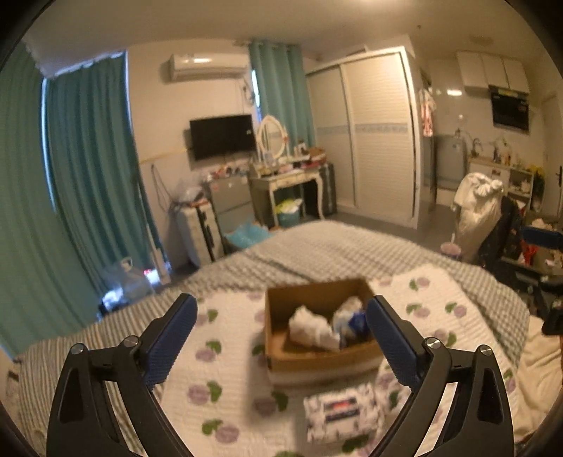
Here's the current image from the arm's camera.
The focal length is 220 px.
Input: Of the brown cardboard box and the spot at pixel (x=131, y=195), which has the smaller depth? Reply in plain English.
Output: Closer: the brown cardboard box
Input: Point to the grey checked cover, then give the depth in inches.
Output: (x=334, y=250), 28.8 inches
